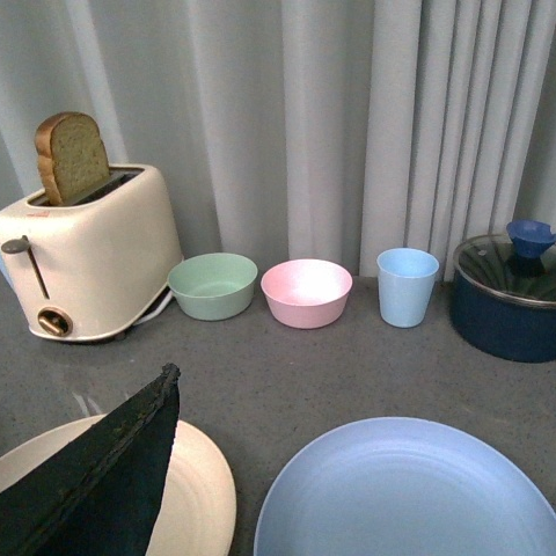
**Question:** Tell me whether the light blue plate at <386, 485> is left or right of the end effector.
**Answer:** Pretty sure it's right.

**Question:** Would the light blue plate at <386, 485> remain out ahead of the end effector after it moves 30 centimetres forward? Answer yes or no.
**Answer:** No.

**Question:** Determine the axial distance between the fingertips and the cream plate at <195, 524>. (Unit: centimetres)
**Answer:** 13.4 centimetres more.

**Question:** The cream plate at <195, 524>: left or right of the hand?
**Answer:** Left, I think.

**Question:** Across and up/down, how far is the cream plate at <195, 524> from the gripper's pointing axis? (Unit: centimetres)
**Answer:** Move 11.0 centimetres left and 26.4 centimetres down.

